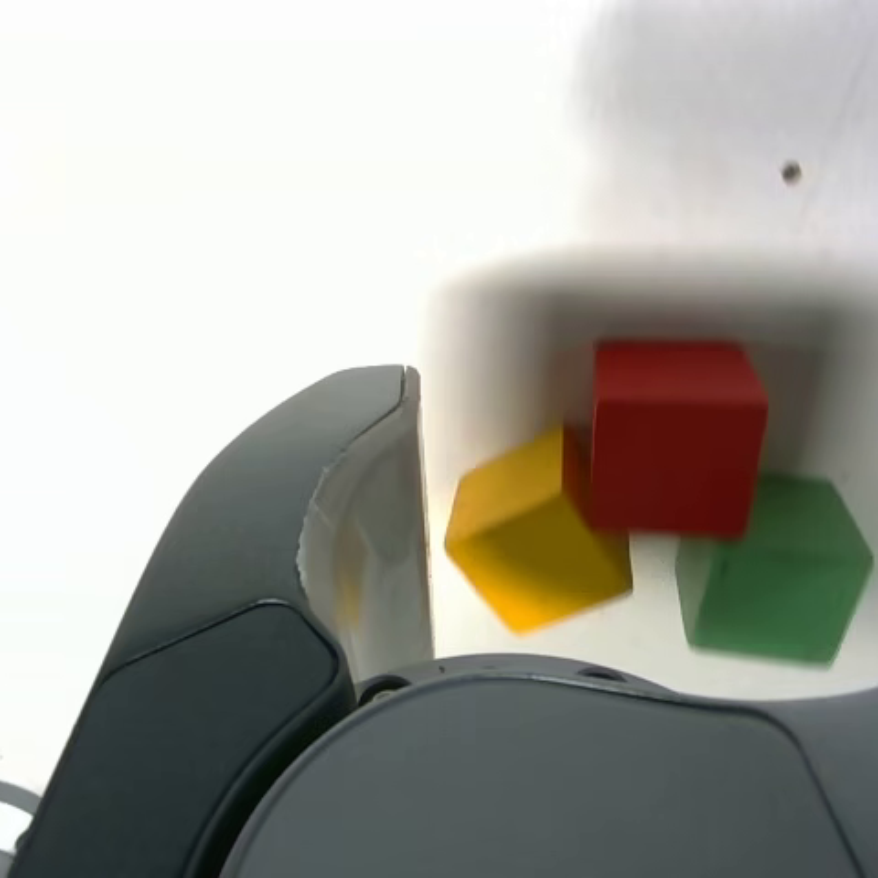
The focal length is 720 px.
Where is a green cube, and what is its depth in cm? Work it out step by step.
Location: (772, 593)
Endpoints: (678, 552), (865, 578)
Size in pixels = √((865 − 678)² + (578 − 552)²) = 189 px
Actual size ≈ 5.1 cm
Distance = focal length × actual size / size in pixels = 720 × 5.1 / 189 = 19.4 cm
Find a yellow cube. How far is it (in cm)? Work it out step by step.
Location: (520, 540)
Endpoints: (494, 460), (571, 613)
Size in pixels = √((571 − 494)² + (613 − 460)²) = 171 px
Actual size ≈ 5.3 cm
Distance = focal length × actual size / size in pixels = 720 × 5.3 / 171 = 22.3 cm
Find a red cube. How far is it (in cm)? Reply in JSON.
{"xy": [679, 419], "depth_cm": 17.6}
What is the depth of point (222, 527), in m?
0.084
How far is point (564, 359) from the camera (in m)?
0.214
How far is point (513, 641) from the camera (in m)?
0.275
